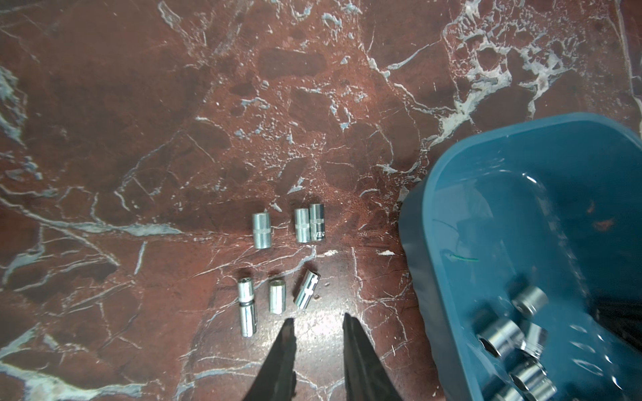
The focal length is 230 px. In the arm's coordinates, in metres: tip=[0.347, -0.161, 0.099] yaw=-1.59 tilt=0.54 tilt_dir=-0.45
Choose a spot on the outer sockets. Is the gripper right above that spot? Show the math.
Outer sockets: pixel (277, 296)
Spot straight below the gripper: (295, 270)
Offset right in the picture ~ -0.015 m
Offset up in the picture ~ -0.013 m
Picture right, in the arm's axes = (cos(yaw), sin(yaw)) = (cos(-1.59), sin(-1.59)) = (-0.019, -1.000)
Picture up, in the arm's axes = (-sin(yaw), cos(yaw)) = (1.000, -0.019)
Move = offset right * picture right + offset up * picture up = -0.015 * (-0.019, -1.000) + (-0.013) * (1.000, -0.019) = (-0.013, 0.015) m
New position = tip + move = (0.347, -0.161) + (-0.013, 0.015) = (0.334, -0.146) m
Distance to move = sqrt((-0.013)**2 + 0.015**2) = 0.01985 m
Lined up (within 0.02 m)? 0.01985 < 0.02, so yes
